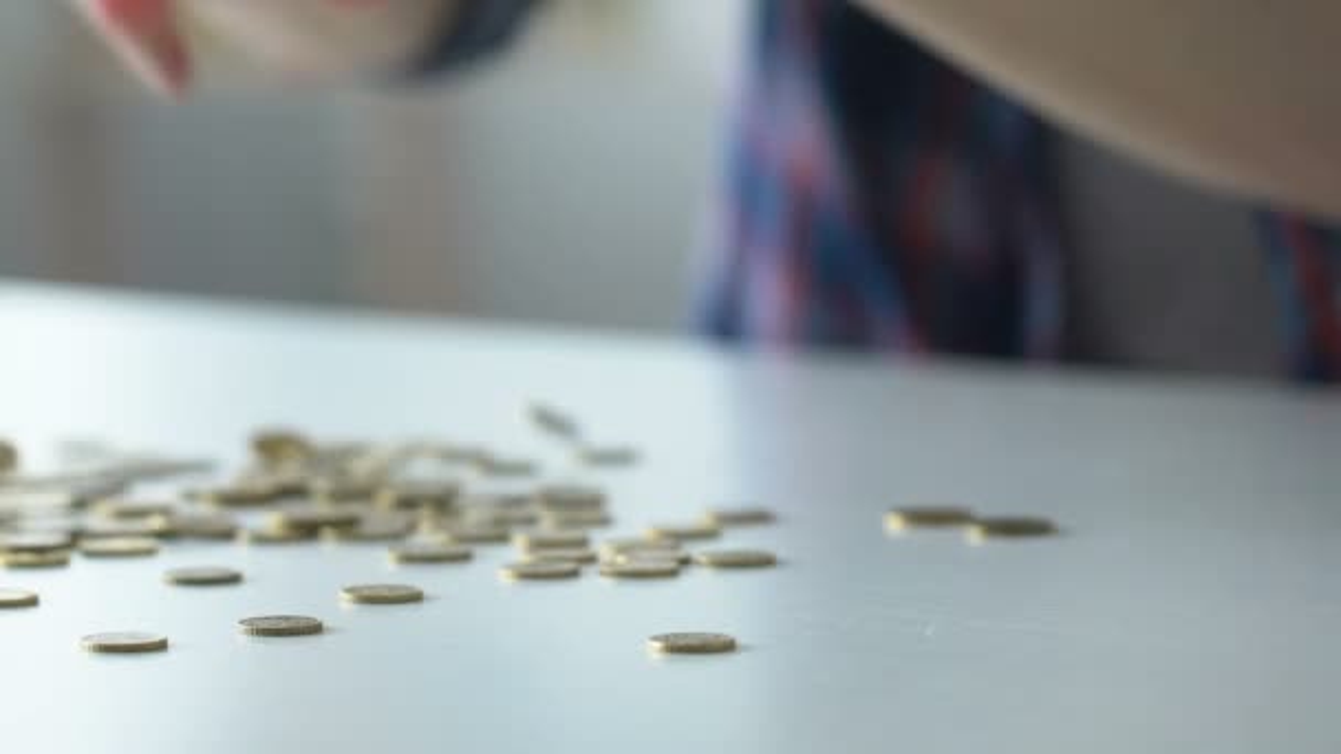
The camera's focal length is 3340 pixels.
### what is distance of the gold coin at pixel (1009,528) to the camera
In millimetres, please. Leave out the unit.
831

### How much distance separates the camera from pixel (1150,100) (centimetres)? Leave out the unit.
75.6

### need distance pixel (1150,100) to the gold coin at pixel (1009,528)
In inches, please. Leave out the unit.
5.0

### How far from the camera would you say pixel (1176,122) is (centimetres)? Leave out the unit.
76.3

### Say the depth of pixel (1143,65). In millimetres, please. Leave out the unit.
742

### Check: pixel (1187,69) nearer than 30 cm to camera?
No

